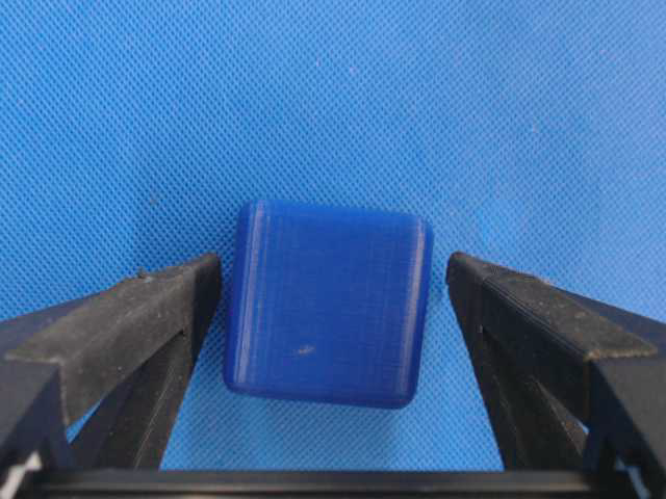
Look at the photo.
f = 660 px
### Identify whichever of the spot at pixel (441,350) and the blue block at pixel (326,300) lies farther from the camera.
It would be the spot at pixel (441,350).

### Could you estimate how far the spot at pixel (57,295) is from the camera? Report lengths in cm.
17.5 cm, roughly.

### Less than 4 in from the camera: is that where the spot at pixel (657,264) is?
no

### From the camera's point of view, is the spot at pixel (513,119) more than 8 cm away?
yes

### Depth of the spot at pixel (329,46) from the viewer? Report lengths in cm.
The camera is 17.5 cm from the spot at pixel (329,46).

